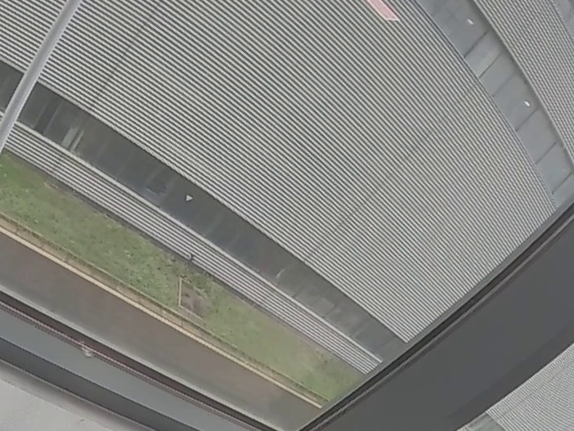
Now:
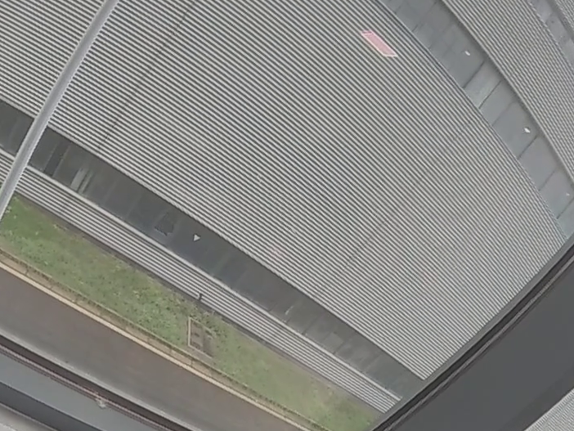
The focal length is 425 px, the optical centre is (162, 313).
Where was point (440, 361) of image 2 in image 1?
[423, 325]
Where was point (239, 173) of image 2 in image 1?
[232, 131]
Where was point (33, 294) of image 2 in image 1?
[23, 249]
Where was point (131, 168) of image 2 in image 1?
[122, 124]
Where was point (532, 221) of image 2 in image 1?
[526, 194]
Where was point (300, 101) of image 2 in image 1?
[296, 61]
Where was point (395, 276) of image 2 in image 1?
[385, 241]
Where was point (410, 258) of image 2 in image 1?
[401, 223]
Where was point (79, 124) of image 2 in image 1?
[71, 80]
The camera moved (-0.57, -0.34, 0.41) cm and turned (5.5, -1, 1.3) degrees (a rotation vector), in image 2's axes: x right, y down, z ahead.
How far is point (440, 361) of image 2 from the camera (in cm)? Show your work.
In image 1: (423, 325)
Lens distortion: too large to triangulate
Estimated depth ≈ 71.6 cm
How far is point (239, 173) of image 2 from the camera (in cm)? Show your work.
In image 1: (232, 131)
Lens distortion: too large to triangulate
Estimated depth ≈ 55.0 cm
